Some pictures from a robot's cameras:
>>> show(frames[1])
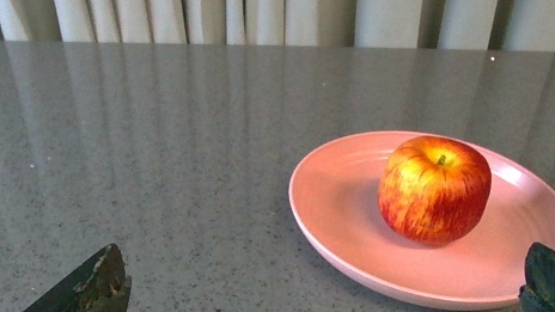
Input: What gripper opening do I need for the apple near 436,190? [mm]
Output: 67 millimeters
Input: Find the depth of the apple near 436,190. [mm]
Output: 292 millimeters
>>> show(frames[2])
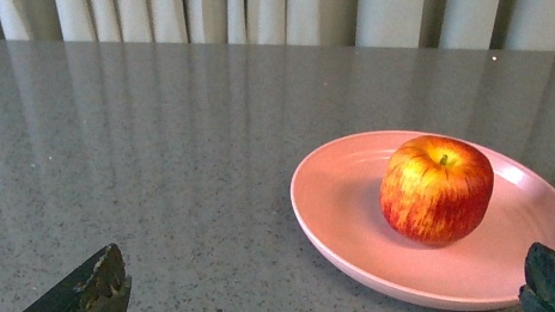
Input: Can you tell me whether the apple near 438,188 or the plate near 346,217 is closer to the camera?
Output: the apple
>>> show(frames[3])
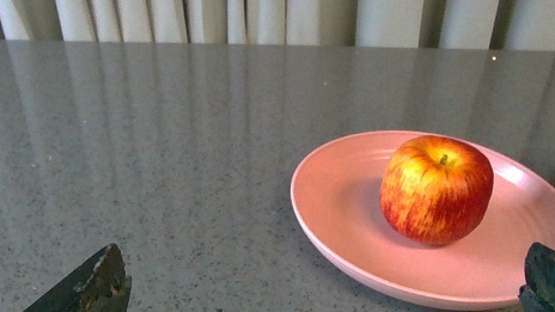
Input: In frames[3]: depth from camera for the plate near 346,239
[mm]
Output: 331 millimeters
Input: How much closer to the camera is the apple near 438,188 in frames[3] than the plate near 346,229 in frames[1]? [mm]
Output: 51 millimeters
